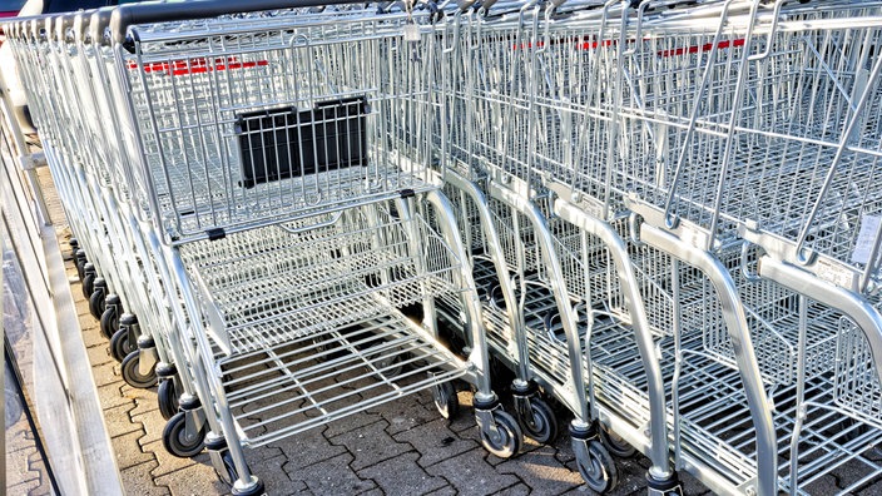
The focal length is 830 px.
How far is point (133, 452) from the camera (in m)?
3.36
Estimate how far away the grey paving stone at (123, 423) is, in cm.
360.2
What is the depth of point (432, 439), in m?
3.25
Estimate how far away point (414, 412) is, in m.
3.46
